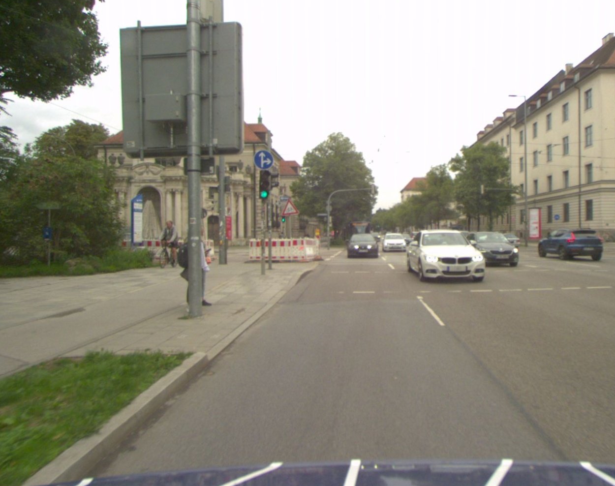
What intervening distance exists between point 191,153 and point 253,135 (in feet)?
164

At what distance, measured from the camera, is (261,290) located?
38.9ft

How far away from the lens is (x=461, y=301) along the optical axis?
31.4 feet

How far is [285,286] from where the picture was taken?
1260 centimetres

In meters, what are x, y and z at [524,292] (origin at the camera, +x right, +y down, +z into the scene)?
(5.30, 1.22, 10.35)

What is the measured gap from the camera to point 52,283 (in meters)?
13.7

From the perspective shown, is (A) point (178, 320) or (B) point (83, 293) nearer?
(A) point (178, 320)

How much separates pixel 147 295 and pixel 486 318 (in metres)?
7.91

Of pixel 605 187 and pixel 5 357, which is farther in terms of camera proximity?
pixel 605 187

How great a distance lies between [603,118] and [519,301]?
45429mm

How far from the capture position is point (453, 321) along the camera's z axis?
7.51 meters

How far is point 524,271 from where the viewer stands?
15.7 m

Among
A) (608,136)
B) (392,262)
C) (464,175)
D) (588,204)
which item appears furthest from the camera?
(464,175)

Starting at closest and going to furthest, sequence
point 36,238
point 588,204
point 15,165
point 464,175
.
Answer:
point 36,238 → point 15,165 → point 588,204 → point 464,175

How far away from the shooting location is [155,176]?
157 feet

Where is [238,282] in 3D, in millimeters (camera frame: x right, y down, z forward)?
(-1892, 1136, 13265)

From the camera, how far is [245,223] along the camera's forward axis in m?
51.2

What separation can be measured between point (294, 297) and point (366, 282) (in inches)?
128

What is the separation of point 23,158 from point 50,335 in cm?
1215

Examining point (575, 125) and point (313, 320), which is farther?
point (575, 125)

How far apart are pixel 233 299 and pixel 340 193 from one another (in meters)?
39.7

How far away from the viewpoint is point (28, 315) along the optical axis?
9066mm

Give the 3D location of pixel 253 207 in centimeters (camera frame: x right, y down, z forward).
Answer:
(-616, -430, 5510)
